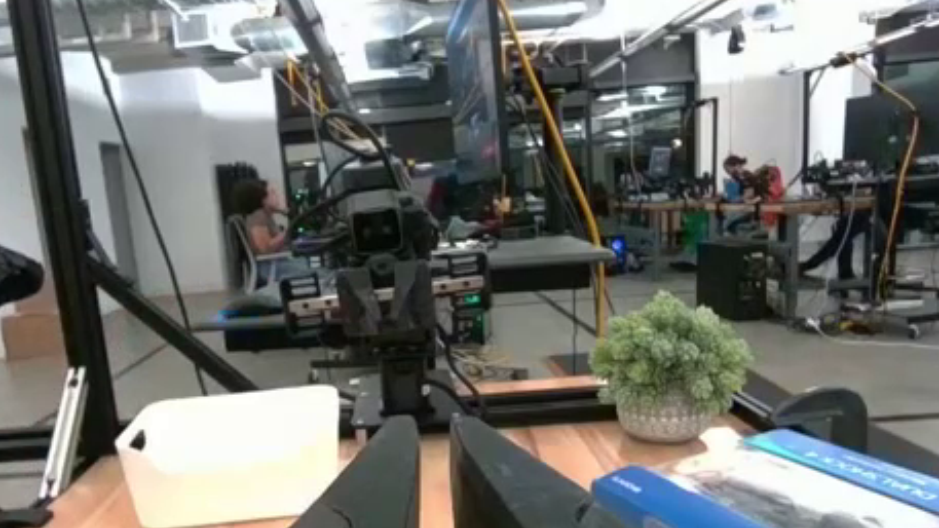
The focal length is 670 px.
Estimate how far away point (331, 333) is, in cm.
62.3
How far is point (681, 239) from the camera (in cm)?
548.9
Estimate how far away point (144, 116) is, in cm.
513.9
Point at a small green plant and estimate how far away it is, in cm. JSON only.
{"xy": [672, 352], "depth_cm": 61.9}
